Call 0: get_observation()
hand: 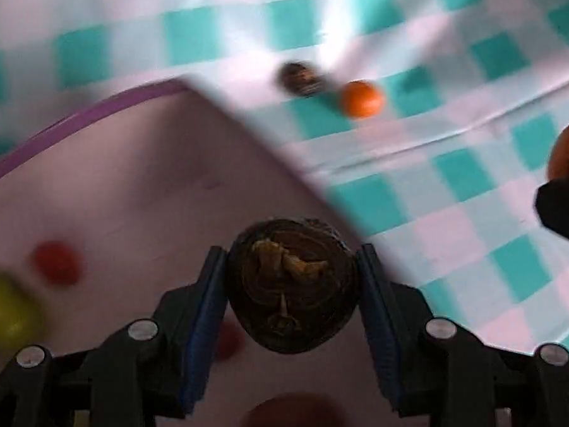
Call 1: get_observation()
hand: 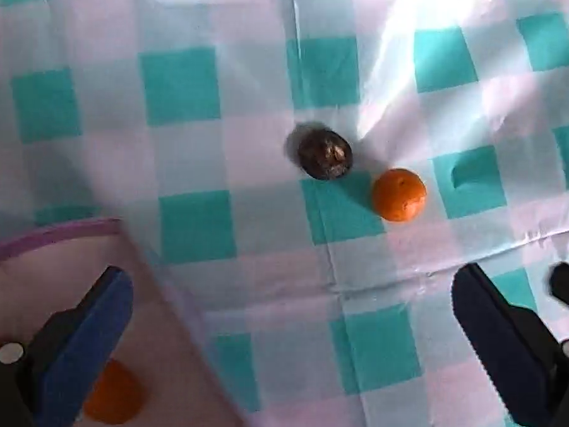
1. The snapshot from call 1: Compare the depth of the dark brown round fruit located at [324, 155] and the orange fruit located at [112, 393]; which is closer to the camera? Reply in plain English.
The nearer one is the orange fruit.
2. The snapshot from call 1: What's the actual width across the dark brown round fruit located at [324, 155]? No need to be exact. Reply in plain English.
43mm, roughly.
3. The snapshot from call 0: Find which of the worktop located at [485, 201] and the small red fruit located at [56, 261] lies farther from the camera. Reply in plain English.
The worktop, I'd say.
